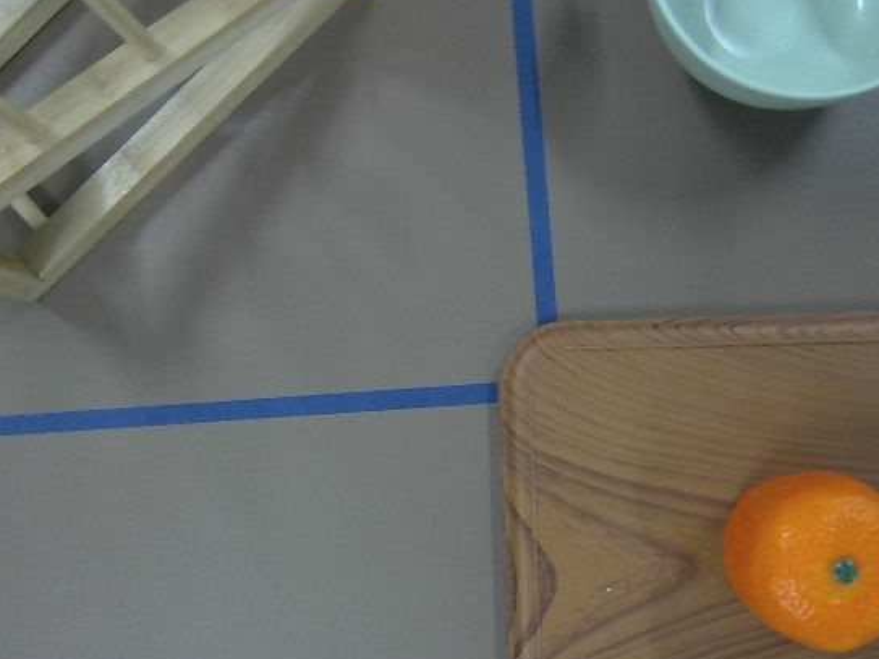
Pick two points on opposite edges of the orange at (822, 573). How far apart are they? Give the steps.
Physical size ≈ 7.0 cm
Endpoints: (822, 471), (822, 650)
Size in the image = 650 - 471 = 179 px
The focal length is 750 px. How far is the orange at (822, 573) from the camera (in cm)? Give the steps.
Depth = focal length × physical size / size in the image = 750 × 7.0 / 179 = 29.3 cm
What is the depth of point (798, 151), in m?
0.361
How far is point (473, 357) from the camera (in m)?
0.366
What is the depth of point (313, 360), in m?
0.370
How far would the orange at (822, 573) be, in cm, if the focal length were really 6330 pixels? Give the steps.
Depth = focal length × physical size / size in the image = 6330 × 7.0 / 179 = 247.5 cm
